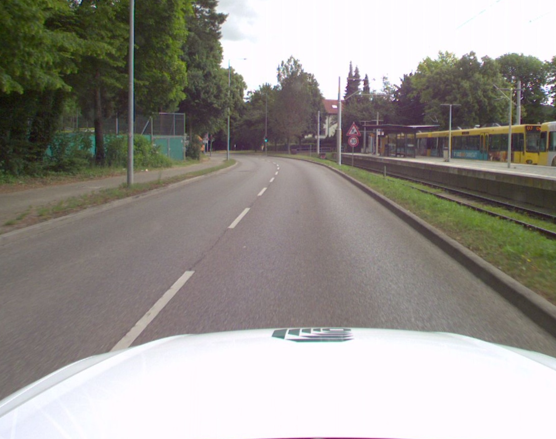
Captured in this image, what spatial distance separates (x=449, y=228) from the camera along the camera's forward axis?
768 centimetres

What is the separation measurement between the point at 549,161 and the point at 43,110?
991 inches

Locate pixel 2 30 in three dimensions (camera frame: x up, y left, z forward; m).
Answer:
(3.35, 4.92, 8.55)

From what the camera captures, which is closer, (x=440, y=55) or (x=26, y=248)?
(x=26, y=248)

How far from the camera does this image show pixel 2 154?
682 inches

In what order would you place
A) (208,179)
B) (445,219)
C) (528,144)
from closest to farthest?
(445,219), (208,179), (528,144)

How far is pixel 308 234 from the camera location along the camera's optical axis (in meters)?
8.29

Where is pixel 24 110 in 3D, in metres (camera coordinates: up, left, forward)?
(3.89, 9.02, 17.42)

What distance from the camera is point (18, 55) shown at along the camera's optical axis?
29.5ft

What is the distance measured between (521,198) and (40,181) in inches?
702

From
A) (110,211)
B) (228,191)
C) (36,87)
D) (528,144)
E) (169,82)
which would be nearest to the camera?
(36,87)

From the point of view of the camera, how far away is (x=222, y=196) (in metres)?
15.0

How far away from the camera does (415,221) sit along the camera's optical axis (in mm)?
8803

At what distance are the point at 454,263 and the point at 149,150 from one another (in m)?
26.7

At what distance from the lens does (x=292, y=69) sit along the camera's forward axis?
69265mm

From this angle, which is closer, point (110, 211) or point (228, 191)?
point (110, 211)

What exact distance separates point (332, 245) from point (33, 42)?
6.50 metres

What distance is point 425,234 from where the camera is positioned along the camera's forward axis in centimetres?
794

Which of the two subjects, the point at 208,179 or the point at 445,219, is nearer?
the point at 445,219

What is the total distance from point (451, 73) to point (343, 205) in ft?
191

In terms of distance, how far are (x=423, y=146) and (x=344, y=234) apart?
44.8 m

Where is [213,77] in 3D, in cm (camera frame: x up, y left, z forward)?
(1230, 563, 4155)

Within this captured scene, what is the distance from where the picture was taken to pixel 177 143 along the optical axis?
131ft
